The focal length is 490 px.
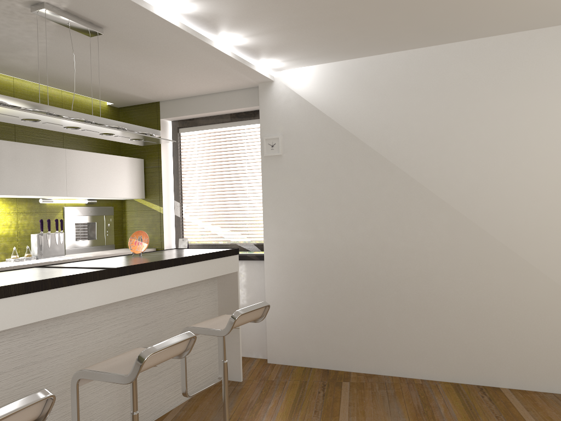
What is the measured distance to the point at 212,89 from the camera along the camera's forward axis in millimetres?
4788

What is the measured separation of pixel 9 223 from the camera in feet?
13.8

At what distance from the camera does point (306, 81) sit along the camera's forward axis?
175 inches

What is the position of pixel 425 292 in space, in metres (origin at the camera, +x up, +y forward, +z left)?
(-0.68, 4.03, -1.21)

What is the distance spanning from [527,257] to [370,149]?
151 centimetres

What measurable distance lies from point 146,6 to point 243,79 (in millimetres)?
1658

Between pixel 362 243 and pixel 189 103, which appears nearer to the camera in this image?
pixel 362 243

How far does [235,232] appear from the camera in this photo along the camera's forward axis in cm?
511

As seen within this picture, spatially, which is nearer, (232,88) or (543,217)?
(543,217)

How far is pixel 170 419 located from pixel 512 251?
2.84 meters

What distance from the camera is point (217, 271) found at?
3841 mm

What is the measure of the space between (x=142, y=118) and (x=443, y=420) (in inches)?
163

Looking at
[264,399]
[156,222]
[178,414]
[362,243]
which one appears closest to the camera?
[178,414]

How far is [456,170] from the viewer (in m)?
3.93

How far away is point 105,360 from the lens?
7.63 feet

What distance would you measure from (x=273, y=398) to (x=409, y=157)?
2231 mm

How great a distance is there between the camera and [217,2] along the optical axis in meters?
3.05

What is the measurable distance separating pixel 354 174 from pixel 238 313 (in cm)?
192

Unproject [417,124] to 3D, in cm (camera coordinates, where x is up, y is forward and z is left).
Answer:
(72, 405, -114)

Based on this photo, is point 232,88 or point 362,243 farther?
point 232,88

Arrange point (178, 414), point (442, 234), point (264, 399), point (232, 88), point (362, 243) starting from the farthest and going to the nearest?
1. point (232, 88)
2. point (362, 243)
3. point (442, 234)
4. point (264, 399)
5. point (178, 414)

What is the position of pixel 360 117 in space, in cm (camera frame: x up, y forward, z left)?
(82, 424, -70)

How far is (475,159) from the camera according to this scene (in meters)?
3.87
